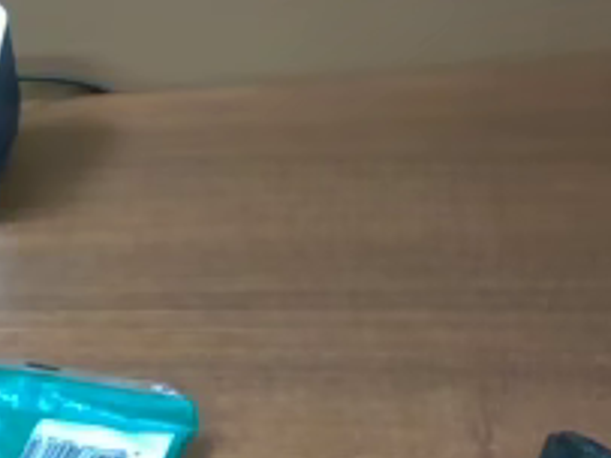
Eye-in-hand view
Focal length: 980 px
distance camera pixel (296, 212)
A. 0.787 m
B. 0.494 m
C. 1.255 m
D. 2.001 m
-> B
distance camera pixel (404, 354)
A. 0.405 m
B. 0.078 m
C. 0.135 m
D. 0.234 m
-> A
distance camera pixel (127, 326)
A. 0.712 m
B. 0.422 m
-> B
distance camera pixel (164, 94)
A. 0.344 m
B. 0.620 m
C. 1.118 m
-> B
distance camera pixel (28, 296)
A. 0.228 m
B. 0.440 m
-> B
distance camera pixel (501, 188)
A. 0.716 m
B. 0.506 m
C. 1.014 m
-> B
